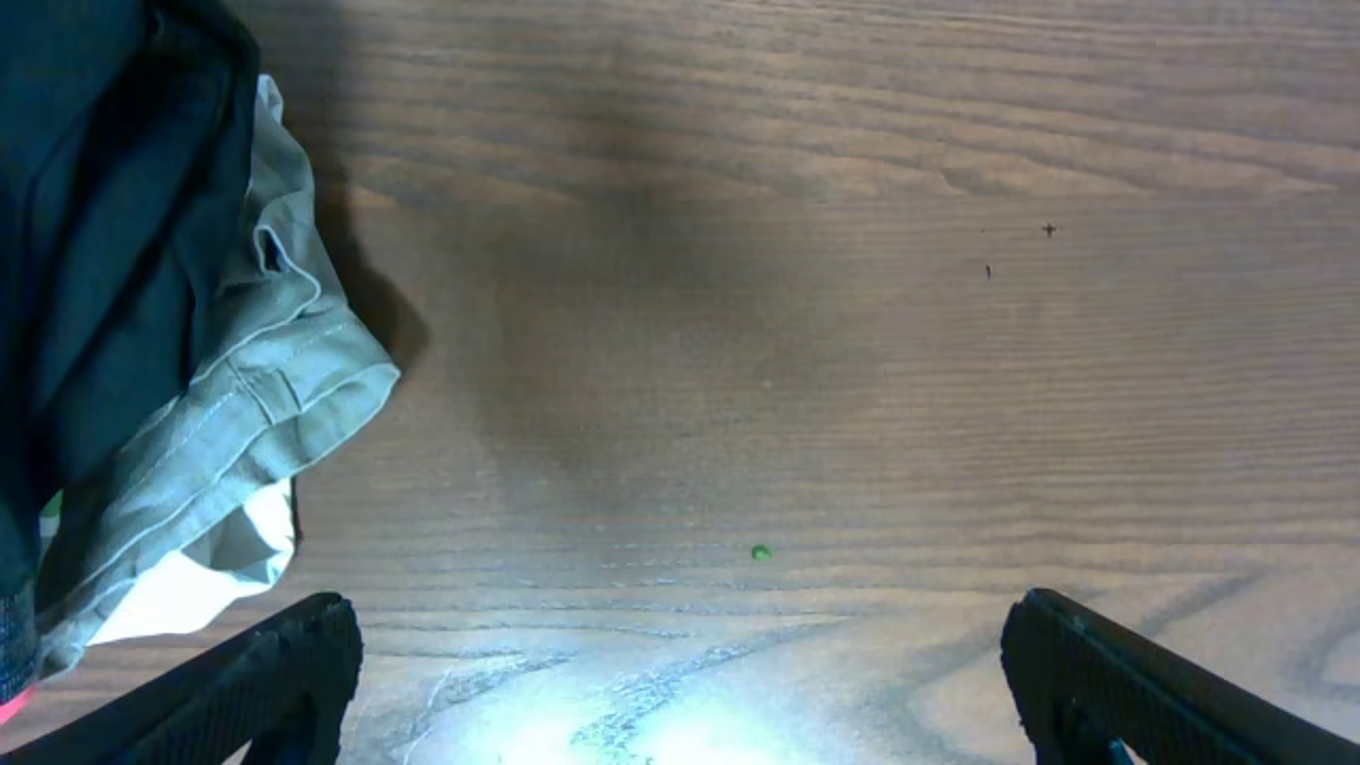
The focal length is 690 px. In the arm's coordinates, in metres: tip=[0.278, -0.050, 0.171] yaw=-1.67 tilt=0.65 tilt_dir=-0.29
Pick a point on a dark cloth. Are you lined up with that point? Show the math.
Dark cloth: at (130, 73)
Going straight down, the gripper lands at: (617, 548)
Gap right in the picture ≈ -0.119 m
Gap up in the picture ≈ 0.112 m
Picture right, in the arm's axes = (cos(yaw), sin(yaw)) = (cos(-1.67), sin(-1.67)) = (-0.099, -0.995)
Picture up, in the arm's axes = (-sin(yaw), cos(yaw)) = (0.995, -0.099)
Move = gap right × picture right + gap up × picture up = -0.119 × (-0.099, -0.995) + 0.112 × (0.995, -0.099) = (0.123, 0.107) m
Goal = tip + move = (0.278, -0.050) + (0.123, 0.107) = (0.401, 0.057) m
Distance to move = √(0.123² + 0.107²) = 0.163 m
Lined up (within 0.02 m)? 0.163 ≥ 0.02, so no
